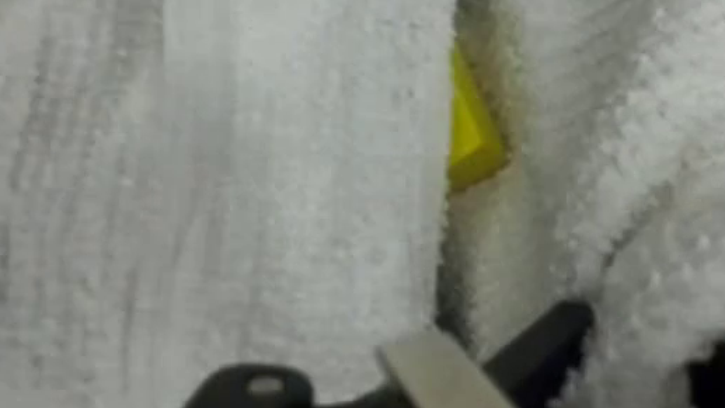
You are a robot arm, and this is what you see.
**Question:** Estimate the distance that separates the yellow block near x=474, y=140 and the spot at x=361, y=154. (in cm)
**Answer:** 2.2 cm.

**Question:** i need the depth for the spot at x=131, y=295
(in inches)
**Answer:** 8.0 in.

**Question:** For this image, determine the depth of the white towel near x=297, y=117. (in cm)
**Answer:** 19.4 cm.

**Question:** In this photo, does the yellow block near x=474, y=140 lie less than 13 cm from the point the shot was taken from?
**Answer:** Nope.

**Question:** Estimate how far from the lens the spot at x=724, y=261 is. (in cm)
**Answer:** 13.2 cm.

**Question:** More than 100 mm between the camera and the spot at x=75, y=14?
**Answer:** Yep.

